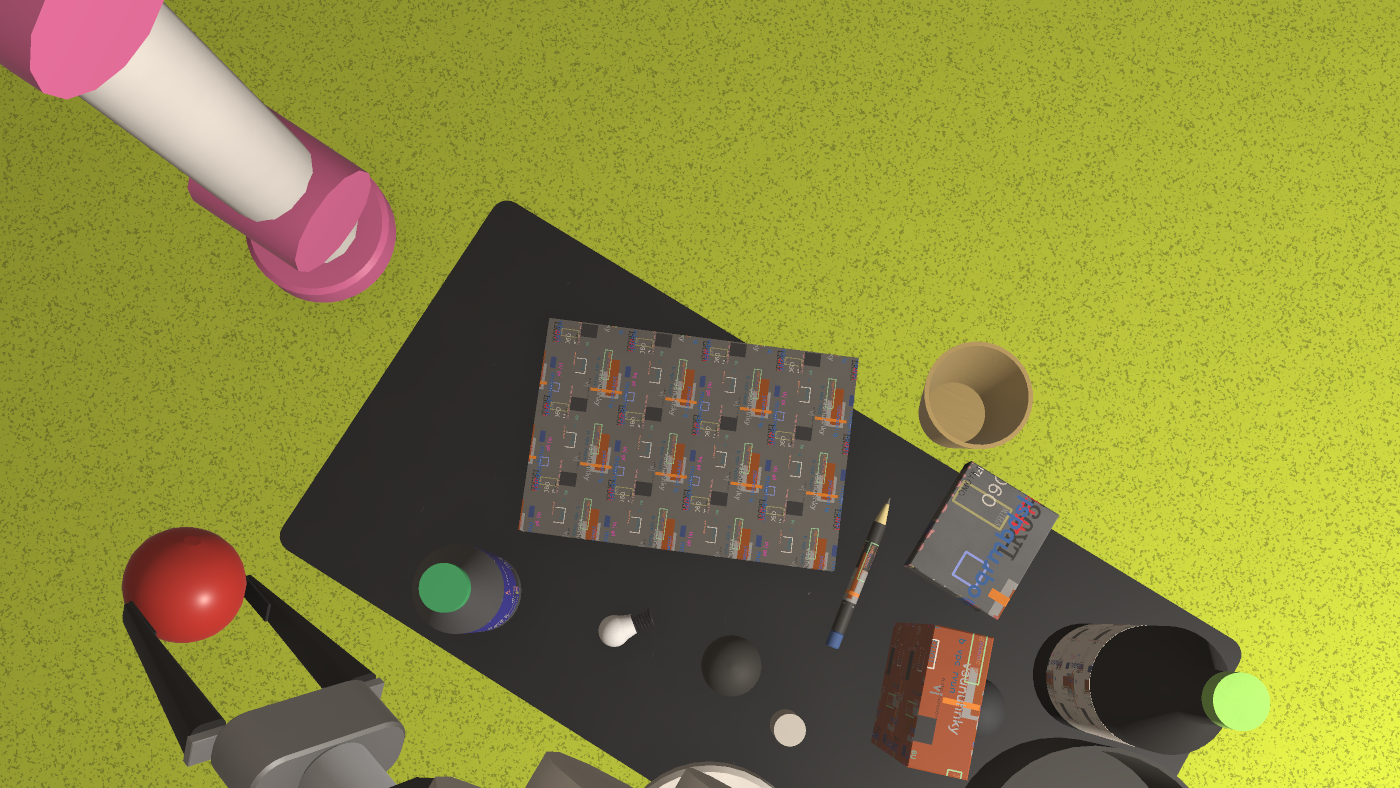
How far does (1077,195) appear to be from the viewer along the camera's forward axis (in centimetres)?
111.9

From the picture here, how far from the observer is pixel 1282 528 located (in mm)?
1084

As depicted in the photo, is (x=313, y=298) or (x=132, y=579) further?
(x=313, y=298)

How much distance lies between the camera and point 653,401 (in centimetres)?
107.5

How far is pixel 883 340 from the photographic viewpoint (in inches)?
43.33

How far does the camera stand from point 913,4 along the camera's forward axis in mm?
1140

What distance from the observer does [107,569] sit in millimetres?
1069

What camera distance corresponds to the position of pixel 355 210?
3.281ft

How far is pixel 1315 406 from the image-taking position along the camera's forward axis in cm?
109.7

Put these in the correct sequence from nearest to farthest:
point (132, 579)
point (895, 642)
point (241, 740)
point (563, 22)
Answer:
point (241, 740) < point (132, 579) < point (895, 642) < point (563, 22)

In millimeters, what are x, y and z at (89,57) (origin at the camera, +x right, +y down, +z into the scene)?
(-257, -141, 617)

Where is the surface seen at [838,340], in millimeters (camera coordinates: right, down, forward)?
(104, -40, 1100)

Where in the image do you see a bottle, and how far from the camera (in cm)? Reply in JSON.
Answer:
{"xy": [465, 590], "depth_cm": 89.5}

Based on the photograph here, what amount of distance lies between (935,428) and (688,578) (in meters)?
0.213

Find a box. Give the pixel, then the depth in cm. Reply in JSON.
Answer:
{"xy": [932, 697], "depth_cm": 89.2}

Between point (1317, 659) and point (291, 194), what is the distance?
2.589 ft

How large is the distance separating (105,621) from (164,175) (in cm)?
33.5

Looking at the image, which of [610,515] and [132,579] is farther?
[610,515]

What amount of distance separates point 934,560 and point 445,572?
0.357 meters
